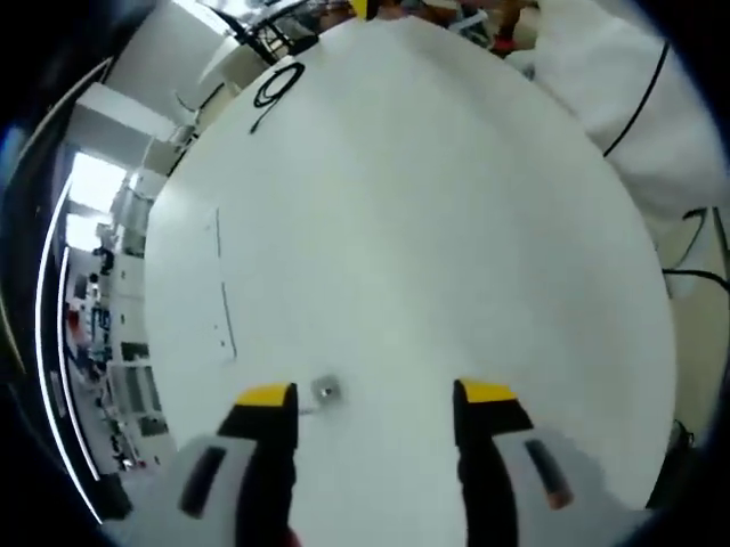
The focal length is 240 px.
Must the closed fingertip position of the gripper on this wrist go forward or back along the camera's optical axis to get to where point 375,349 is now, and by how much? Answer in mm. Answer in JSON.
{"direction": "forward", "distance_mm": 107}

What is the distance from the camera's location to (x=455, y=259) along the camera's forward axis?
215 millimetres

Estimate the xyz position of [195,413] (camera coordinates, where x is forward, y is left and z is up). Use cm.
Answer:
(36.3, 39.5, -31.6)

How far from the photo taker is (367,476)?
208 millimetres

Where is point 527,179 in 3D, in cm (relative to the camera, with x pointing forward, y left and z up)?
(19.3, -16.0, 9.5)

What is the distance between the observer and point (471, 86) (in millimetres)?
229

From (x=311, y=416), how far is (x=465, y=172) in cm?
32.8

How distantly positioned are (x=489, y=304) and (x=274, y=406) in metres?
0.187

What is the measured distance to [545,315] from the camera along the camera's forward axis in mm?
172

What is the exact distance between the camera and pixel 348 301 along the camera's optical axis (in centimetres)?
25.1

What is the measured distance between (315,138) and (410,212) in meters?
0.203

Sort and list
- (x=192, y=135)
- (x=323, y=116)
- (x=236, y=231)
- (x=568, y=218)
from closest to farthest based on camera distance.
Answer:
(x=568, y=218), (x=323, y=116), (x=236, y=231), (x=192, y=135)

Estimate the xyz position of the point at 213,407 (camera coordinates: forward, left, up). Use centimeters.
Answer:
(33.2, 29.9, -25.6)

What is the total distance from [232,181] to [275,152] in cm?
12.2

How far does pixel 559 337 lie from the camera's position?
0.535 ft

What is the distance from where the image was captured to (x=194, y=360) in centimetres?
37.0

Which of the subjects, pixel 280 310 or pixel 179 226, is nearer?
pixel 280 310

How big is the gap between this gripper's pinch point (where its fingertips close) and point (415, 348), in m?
0.105

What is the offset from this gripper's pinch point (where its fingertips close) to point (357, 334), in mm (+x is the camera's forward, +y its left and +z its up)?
(118, 11, -13)

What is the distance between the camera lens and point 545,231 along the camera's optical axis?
0.595ft

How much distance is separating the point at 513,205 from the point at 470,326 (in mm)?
124

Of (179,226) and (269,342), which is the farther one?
(179,226)

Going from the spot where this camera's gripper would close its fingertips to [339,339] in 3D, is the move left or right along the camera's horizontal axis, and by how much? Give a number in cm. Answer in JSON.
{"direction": "left", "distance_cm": 3.1}

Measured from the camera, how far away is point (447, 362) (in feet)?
0.664

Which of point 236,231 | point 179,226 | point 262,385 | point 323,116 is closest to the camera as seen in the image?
point 262,385

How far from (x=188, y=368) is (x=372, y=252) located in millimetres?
478
